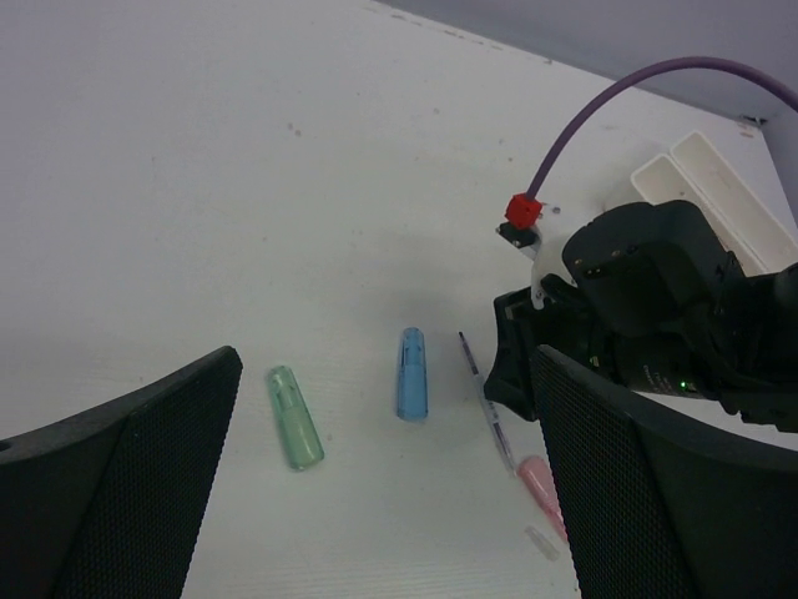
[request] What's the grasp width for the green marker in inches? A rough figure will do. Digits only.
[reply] 1
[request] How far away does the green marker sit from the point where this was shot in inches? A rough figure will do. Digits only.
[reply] 15
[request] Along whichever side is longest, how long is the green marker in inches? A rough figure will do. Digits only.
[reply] 3
